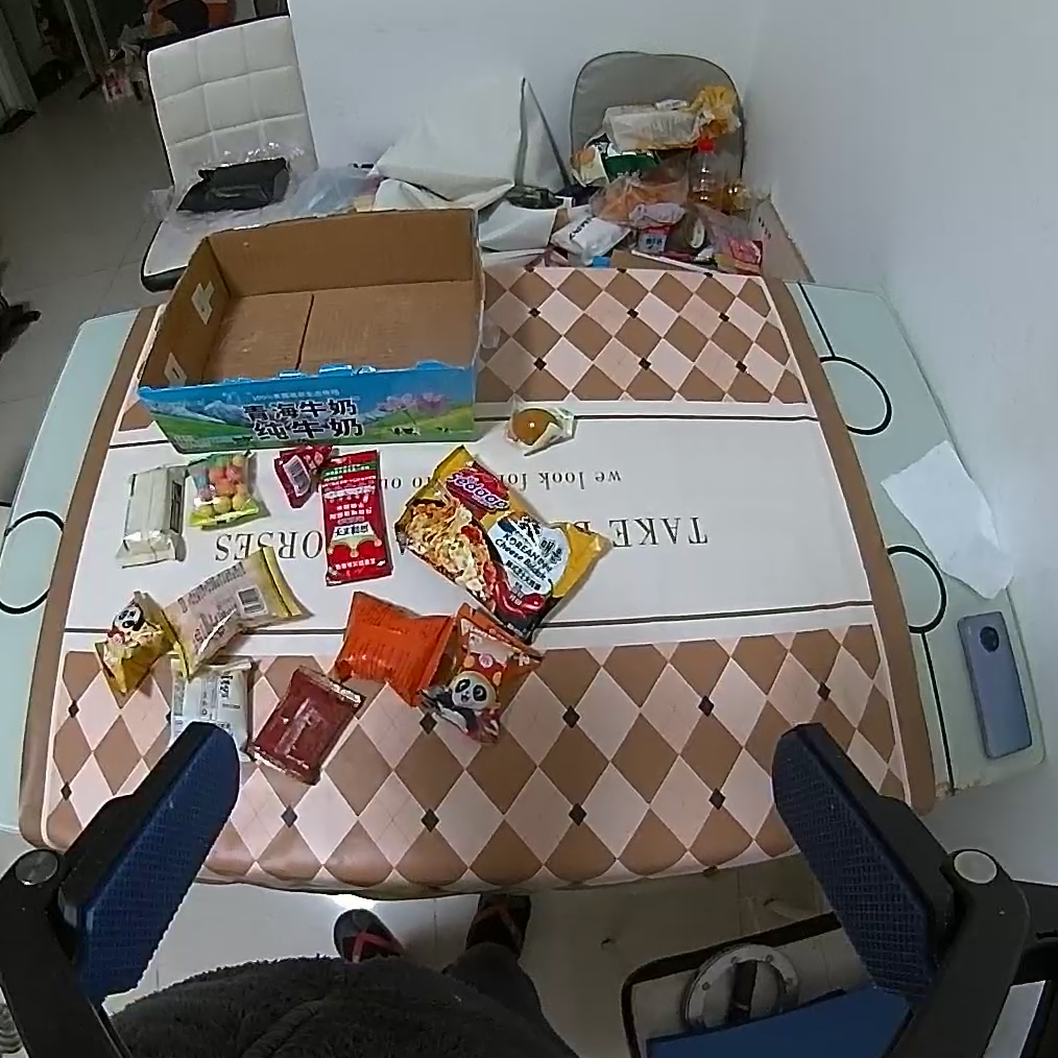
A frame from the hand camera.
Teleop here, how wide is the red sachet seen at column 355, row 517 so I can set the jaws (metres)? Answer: 0.064
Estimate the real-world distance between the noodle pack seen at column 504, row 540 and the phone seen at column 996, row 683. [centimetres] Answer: 56.9
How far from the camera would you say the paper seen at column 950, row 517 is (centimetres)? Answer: 64.5
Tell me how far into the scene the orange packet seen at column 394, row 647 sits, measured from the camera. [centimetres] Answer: 53.9
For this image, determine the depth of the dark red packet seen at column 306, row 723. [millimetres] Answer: 535
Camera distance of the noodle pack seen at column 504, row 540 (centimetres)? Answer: 59.0
